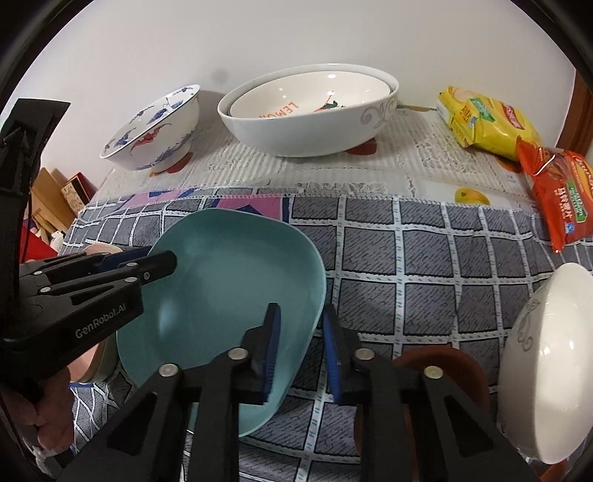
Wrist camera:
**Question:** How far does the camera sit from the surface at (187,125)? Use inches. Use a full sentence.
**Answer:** The z-distance from the camera to the surface at (187,125) is 9.4 inches.

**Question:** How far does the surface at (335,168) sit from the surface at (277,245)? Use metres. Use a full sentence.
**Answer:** Taking depth into account, the surface at (277,245) and the surface at (335,168) are 0.101 metres apart.

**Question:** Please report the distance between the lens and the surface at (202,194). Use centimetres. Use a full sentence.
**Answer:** The depth of the surface at (202,194) is 20.1 centimetres.

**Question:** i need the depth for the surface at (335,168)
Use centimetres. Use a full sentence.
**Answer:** Seen from the camera, the surface at (335,168) lies at a depth of 19.9 centimetres.

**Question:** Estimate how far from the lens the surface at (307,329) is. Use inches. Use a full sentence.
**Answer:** The distance from the camera to the surface at (307,329) is 4.8 inches.

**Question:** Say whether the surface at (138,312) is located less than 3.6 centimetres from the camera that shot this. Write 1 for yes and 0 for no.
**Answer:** 0

